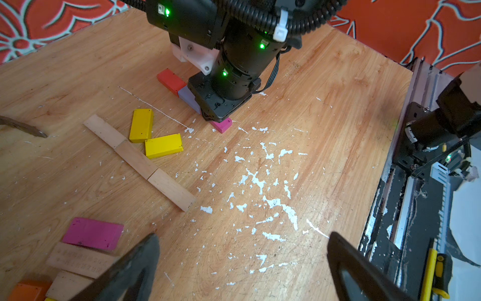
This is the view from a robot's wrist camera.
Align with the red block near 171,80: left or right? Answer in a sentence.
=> To reach the red block near 171,80, the hand has to go left.
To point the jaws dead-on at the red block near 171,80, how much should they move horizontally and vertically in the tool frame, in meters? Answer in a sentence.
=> Aligning the claw with the red block near 171,80 in the gripper's frame takes 0.150 m to the left and 0.042 m up.
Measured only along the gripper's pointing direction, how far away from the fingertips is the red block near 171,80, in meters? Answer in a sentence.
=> In the gripper's forward direction, the gap from the tips to the red block near 171,80 measures 0.307 m.
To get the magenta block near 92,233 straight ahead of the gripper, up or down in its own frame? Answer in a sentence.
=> For pointing at the magenta block near 92,233, the required vertical shift in gripper coordinates is down.
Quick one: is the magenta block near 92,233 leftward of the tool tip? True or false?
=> true
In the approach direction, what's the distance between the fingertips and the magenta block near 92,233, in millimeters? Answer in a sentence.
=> The forward offset of the magenta block near 92,233 from the gripper's fingertips along the gripper's axis is 88 mm.
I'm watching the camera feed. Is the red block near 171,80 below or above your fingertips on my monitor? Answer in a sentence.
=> The red block near 171,80 appears above the fingertips in the photo.
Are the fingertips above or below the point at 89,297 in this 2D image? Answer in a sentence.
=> The fingertips appear above the point at 89,297 in the 2D image.
